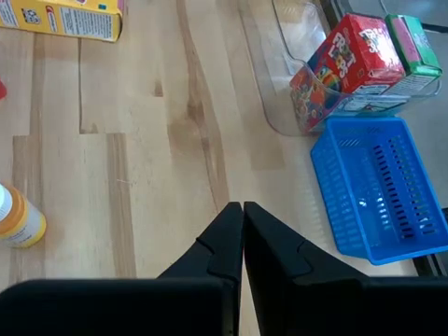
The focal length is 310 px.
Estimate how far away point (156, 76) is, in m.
0.350
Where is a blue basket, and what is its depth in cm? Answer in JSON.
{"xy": [390, 229], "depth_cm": 36.2}
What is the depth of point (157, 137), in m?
0.323
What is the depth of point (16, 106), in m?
0.291
